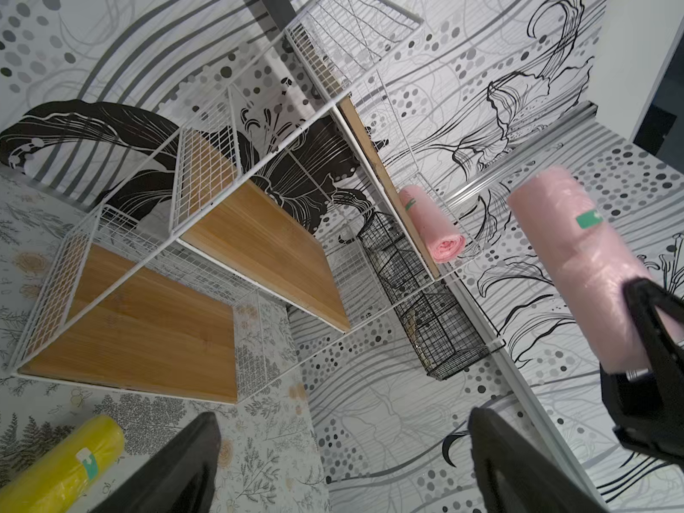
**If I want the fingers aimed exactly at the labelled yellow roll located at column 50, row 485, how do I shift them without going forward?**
9.8 in to the left / 7.3 in down

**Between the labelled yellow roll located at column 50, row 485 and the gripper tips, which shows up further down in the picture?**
the labelled yellow roll located at column 50, row 485

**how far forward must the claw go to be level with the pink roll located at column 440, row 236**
11.7 in

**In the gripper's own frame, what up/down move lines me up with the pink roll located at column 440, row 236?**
2.5 in down

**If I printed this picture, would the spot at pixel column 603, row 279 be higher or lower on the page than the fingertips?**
higher

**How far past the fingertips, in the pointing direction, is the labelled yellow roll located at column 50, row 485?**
3.0 in

